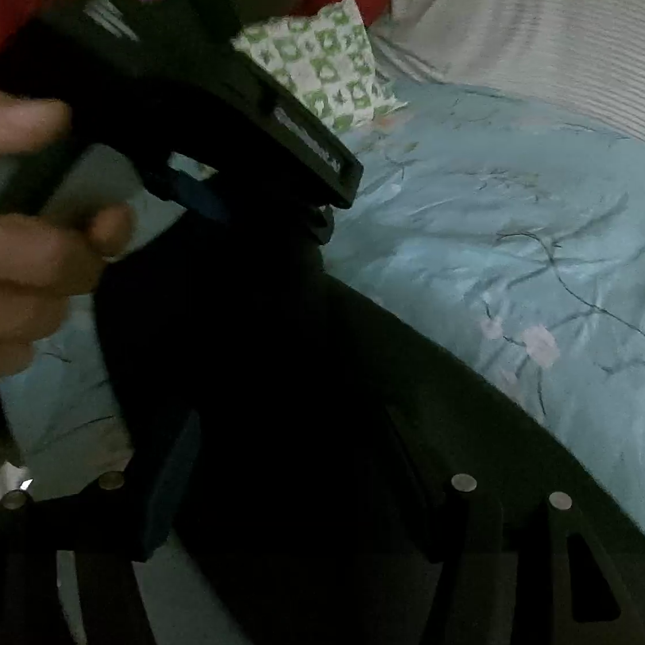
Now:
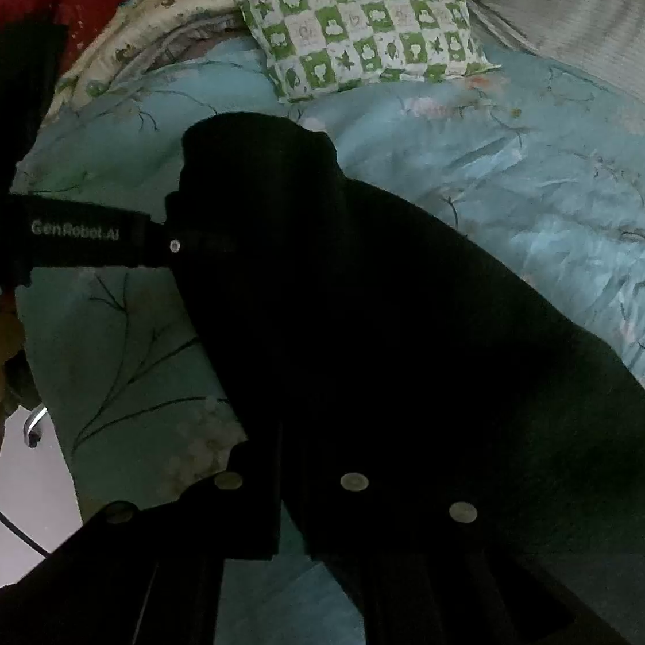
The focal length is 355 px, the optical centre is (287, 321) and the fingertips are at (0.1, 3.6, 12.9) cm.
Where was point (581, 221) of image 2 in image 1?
[449, 235]
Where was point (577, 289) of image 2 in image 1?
[432, 299]
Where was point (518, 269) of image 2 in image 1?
[369, 292]
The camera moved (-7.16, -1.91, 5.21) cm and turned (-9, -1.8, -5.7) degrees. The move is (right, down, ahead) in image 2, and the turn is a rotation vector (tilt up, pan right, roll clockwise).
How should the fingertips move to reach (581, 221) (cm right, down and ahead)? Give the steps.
Match in image 1: (449, 235)
Lens distortion: too large to triangulate
Estimated depth ≈ 18.6 cm
Right of the camera ≈ 21.8 cm
Down from the camera ≈ -7.4 cm
Offset = (right, down, depth) - fingertips = (21.8, -7.4, 18.6) - (0.1, 3.6, 12.9) = (21.7, -11.0, 5.7) cm
If I closed now, would that point be between the fingertips? no
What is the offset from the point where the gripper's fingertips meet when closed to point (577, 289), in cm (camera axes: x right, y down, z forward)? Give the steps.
Match in image 1: (432, 299)
Lens distortion: too large to triangulate
Estimated depth ≈ 15.9 cm
Right of the camera ≈ 17.5 cm
Down from the camera ≈ -1.9 cm
Offset = (right, down, depth) - fingertips = (17.5, -1.9, 15.9) - (0.1, 3.6, 12.9) = (17.4, -5.5, 3.0) cm
If I closed now, would that point be between the fingertips? no
